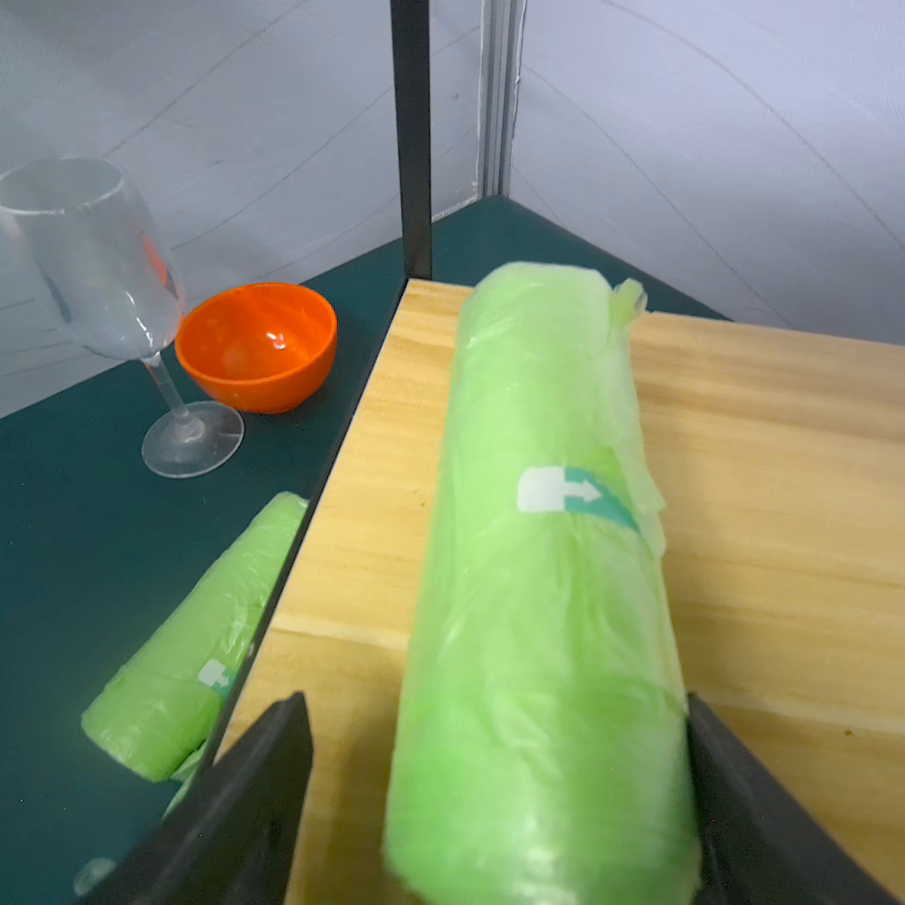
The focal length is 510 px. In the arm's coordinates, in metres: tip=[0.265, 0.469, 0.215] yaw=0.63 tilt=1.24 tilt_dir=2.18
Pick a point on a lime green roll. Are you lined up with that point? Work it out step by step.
Lime green roll: at (538, 566)
Going straight down, the gripper lands at: (477, 732)
Gap right in the picture ≈ 0.009 m
Gap up in the picture ≈ 0.016 m
Picture right, in the arm's axes = (cos(yaw), sin(yaw)) = (cos(0.63), sin(0.63)) = (0.808, 0.589)
Picture up, in the arm's axes = (-sin(yaw), cos(yaw)) = (-0.589, 0.808)
Move = gap right × picture right + gap up × picture up = 0.009 × (0.808, 0.589) + 0.016 × (-0.589, 0.808) = (-0.002, 0.018) m
Goal = tip + move = (0.265, 0.469) + (-0.002, 0.018) = (0.263, 0.487) m
Distance to move = √((-0.002)² + 0.018²) = 0.018 m
Lined up (within 0.02 m)? 0.018 < 0.02, so yes
